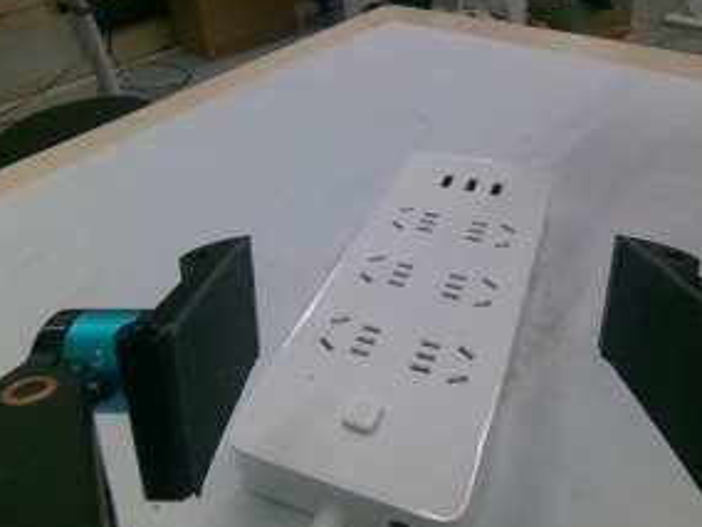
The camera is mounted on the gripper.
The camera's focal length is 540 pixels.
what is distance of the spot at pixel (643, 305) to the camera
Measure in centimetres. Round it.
9
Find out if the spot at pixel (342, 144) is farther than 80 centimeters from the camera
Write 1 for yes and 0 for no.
0
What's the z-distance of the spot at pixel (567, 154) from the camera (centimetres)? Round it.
37
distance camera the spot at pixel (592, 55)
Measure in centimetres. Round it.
53
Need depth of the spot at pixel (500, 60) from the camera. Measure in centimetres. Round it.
51
